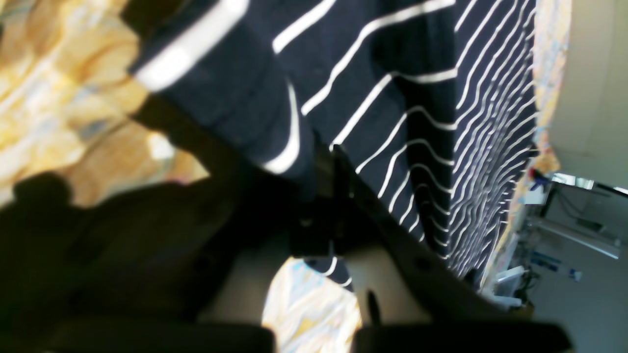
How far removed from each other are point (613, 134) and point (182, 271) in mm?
956

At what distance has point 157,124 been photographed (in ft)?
0.24

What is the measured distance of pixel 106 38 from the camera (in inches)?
2.59

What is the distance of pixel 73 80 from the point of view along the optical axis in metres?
0.07

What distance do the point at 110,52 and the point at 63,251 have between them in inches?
2.02

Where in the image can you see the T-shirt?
(392, 98)

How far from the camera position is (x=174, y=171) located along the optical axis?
81 millimetres

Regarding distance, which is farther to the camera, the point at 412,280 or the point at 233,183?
the point at 233,183

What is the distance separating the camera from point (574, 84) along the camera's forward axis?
0.62 meters

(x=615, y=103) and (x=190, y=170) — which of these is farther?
(x=615, y=103)

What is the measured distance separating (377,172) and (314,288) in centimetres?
7.8

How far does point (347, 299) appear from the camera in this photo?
18.5 cm

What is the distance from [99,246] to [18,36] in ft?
0.17

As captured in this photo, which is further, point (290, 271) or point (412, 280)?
point (290, 271)

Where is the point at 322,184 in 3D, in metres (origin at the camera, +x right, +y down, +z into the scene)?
(0.001, 0.002, 0.098)

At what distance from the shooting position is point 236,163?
0.09 metres

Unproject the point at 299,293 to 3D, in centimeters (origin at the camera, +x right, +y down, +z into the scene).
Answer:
(-1.1, 6.4, 14.9)

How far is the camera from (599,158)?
0.70 m
